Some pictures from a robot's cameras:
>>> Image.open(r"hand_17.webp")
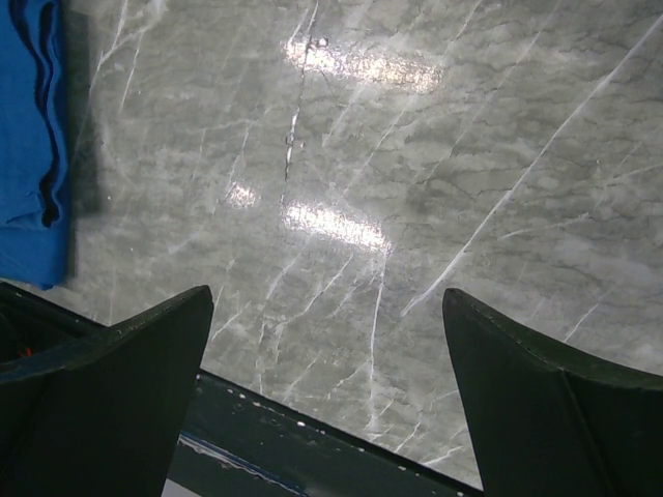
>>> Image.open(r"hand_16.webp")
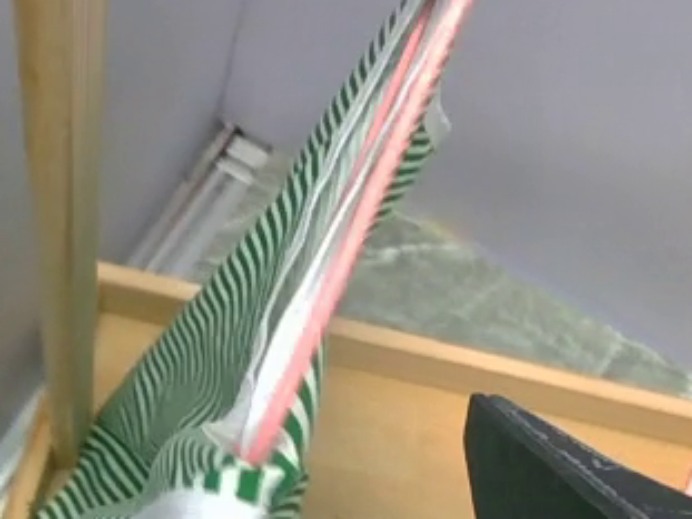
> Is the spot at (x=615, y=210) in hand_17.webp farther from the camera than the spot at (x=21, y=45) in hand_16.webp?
No.
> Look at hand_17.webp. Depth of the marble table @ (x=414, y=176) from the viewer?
Roughly 241 mm.
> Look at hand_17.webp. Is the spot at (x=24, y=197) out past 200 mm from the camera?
Yes.
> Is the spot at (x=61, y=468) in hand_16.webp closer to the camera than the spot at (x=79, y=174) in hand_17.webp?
No.
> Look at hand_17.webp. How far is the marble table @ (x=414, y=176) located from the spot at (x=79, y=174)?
Roughly 271 mm.
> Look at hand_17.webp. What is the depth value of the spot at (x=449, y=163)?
Roughly 233 mm.
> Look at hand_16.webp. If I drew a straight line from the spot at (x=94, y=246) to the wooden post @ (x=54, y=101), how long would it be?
Roughly 125 mm.
